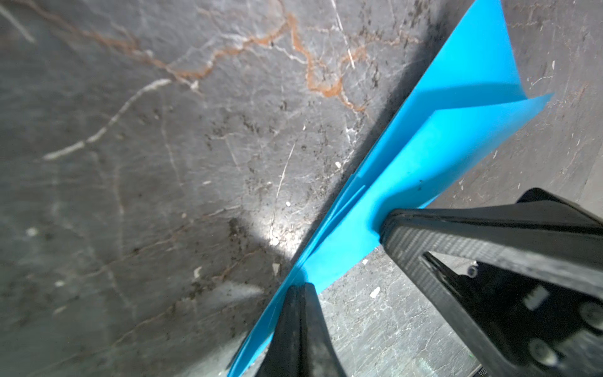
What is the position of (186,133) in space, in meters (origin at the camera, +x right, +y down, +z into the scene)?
(-0.033, -0.013, 0.062)

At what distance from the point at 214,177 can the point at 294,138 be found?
3.1 centimetres

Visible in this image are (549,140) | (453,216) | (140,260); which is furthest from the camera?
(549,140)

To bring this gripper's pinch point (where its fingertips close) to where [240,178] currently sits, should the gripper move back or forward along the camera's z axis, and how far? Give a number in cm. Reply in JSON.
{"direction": "back", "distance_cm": 2.2}

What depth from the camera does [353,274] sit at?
0.378 ft

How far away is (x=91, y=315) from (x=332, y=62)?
0.353ft

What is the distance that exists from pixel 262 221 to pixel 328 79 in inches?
2.22

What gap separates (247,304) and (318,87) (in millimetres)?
85

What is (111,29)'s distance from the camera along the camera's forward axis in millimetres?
49

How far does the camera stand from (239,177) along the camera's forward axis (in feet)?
0.237

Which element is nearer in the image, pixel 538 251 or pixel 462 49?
pixel 538 251

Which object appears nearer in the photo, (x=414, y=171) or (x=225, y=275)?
(x=225, y=275)

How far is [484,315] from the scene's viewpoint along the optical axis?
92mm

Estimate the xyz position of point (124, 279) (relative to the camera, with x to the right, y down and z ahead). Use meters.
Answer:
(-0.053, 0.028, 0.063)

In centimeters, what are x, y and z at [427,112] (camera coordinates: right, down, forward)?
(6.1, -3.0, 10.2)

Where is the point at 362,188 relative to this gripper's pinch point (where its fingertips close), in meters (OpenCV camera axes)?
(0.028, -0.047, 0.001)

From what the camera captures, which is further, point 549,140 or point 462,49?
point 549,140

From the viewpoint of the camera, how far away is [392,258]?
0.090m

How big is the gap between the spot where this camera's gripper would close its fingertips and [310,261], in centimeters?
1.7

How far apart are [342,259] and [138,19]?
4.24 inches

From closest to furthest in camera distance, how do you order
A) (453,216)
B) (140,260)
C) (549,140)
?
(140,260) → (453,216) → (549,140)

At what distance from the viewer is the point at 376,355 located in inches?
5.89

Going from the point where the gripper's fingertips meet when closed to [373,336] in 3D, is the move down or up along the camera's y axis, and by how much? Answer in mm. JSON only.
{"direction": "down", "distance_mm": 49}

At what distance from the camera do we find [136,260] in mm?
63

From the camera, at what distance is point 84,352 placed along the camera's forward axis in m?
0.062

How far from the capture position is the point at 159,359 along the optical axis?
0.241 ft

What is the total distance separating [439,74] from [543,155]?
237 mm
